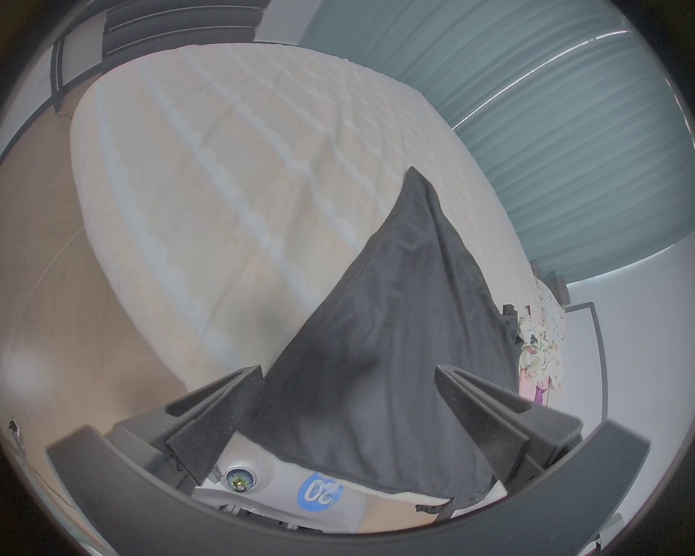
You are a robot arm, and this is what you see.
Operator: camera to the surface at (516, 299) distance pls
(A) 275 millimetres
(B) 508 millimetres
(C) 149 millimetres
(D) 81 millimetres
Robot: (B) 508 millimetres
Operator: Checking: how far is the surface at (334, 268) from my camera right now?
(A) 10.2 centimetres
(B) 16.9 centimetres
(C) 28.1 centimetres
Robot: (B) 16.9 centimetres
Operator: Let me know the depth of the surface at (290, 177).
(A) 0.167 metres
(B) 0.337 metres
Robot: (A) 0.167 metres
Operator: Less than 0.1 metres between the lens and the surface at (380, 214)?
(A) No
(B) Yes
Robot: (A) No
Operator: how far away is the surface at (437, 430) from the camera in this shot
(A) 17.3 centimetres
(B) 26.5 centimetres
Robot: (A) 17.3 centimetres
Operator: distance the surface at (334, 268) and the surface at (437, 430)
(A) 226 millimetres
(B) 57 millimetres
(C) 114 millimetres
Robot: (A) 226 millimetres
